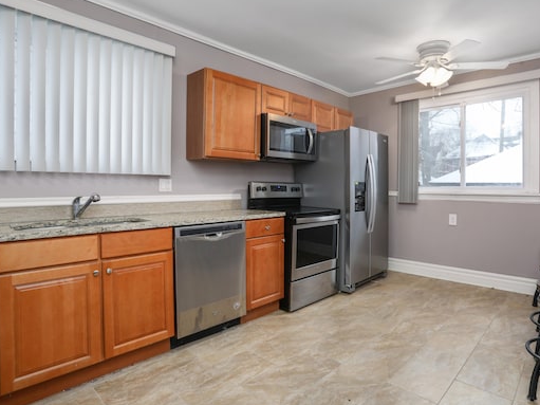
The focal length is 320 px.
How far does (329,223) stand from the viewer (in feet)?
10.7

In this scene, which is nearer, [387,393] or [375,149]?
[387,393]

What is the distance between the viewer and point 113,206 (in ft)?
8.48

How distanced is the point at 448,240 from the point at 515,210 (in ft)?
2.53

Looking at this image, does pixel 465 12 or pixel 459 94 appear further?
pixel 459 94

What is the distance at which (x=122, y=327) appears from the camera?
2.07m

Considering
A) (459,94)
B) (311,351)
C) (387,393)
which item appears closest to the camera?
(387,393)

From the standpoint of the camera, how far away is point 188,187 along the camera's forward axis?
3029 millimetres

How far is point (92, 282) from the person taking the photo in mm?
1958

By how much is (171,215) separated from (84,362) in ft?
3.79

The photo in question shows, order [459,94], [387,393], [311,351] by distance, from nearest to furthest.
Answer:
[387,393]
[311,351]
[459,94]

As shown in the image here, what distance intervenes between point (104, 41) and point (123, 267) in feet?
5.53

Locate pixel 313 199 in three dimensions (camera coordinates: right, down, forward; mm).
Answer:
(506, -39, 3675)

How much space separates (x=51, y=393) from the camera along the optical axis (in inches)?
75.1

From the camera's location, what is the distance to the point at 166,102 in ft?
9.31

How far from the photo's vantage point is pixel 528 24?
8.25 ft

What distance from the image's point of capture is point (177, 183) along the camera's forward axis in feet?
9.68

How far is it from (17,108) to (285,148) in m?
2.09

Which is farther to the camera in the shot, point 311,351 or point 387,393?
point 311,351

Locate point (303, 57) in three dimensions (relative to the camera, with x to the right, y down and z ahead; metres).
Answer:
(0.37, -1.57, 3.44)

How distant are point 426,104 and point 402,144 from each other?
570mm

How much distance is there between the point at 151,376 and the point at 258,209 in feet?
5.55

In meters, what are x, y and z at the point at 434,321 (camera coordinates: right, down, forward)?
(1.39, 1.00, 2.64)
